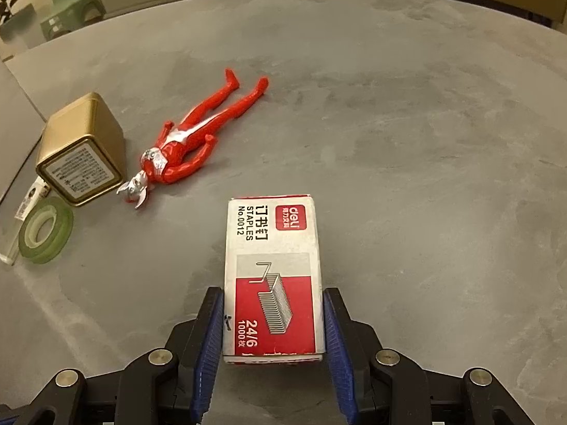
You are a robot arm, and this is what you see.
[INFO] width of the cardboard container @ x=272, y=250: 4 cm
